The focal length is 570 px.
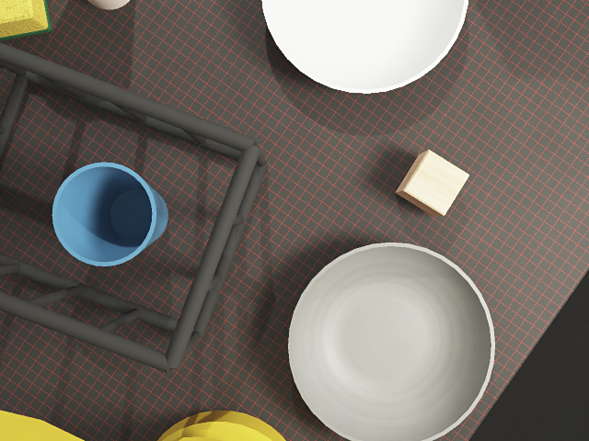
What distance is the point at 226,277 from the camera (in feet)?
1.571

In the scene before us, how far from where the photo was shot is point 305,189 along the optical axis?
1.572 feet

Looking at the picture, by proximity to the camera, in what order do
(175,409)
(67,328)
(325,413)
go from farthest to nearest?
(175,409), (325,413), (67,328)

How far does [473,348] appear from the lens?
457 millimetres

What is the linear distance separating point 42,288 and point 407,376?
0.314 metres

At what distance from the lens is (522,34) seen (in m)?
0.480

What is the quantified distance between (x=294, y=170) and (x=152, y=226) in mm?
139

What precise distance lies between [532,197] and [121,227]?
1.133 ft

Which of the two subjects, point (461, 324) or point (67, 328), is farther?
point (461, 324)

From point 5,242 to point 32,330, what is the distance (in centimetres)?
7.8

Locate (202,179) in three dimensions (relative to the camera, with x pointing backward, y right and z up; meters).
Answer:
(-0.479, -0.077, 0.034)

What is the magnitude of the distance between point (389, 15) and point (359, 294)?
0.772 ft

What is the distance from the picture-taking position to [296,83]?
1.573ft

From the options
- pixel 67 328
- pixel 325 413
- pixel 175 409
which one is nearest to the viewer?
pixel 67 328

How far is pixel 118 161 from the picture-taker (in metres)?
0.479

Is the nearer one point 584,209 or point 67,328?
point 67,328

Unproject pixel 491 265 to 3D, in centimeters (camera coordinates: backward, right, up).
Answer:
(-47.9, 16.6, -3.8)

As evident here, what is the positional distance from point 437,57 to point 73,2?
0.306m

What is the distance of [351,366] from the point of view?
0.474 metres

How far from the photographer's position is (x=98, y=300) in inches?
18.34

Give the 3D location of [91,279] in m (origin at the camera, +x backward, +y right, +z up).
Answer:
(-0.479, -0.171, -0.050)

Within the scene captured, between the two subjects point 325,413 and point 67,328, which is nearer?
point 67,328

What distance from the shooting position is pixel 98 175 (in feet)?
1.352
